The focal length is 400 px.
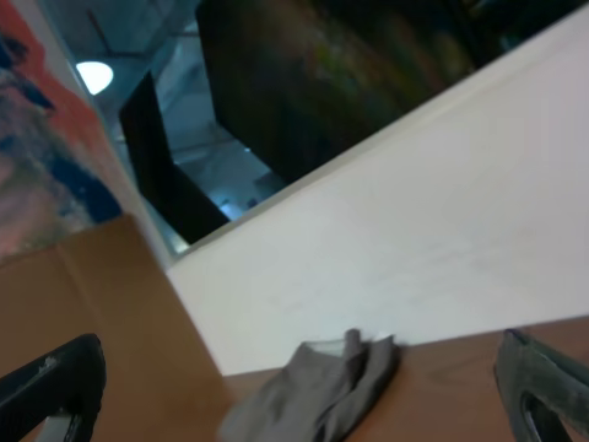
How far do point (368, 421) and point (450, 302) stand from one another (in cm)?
22.9

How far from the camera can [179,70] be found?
174.1 cm

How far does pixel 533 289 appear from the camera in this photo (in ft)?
1.862

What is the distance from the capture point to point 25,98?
1054 millimetres

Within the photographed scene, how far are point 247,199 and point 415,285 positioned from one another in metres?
0.721

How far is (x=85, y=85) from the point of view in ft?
3.982

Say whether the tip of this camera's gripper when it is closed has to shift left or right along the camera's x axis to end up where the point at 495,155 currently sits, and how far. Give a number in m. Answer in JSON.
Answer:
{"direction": "right", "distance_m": 0.273}

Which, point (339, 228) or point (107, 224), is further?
point (107, 224)

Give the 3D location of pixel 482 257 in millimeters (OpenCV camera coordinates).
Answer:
(283, 54, 595)

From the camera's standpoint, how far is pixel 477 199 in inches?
22.48

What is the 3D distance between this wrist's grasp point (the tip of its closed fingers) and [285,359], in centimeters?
92.3

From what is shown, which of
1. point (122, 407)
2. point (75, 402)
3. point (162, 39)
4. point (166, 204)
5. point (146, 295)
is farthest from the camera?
point (162, 39)

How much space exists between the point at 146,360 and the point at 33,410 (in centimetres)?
105.8

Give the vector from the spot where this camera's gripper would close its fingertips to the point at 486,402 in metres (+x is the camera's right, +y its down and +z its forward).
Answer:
(0.237, 0.189, 0.393)

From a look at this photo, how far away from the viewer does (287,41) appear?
4.044ft

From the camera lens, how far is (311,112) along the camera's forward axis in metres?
1.269

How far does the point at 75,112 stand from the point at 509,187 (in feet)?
3.725

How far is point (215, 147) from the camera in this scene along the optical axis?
1377 mm

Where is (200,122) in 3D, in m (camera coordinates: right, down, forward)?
(-0.376, -0.396, 1.596)

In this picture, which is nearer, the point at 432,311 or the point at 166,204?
the point at 432,311

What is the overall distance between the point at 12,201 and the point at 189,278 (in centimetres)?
46.2

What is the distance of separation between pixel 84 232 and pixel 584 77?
1.086 meters

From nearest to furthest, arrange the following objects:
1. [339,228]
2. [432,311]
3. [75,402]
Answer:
[75,402] < [432,311] < [339,228]

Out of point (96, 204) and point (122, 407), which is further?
point (96, 204)

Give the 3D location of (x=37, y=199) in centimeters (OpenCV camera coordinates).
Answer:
(-64.5, -5.4, 99.5)

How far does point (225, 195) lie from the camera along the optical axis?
1249 millimetres

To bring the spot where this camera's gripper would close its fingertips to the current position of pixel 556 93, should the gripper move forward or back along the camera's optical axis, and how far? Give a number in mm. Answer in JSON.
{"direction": "forward", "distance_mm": 381}
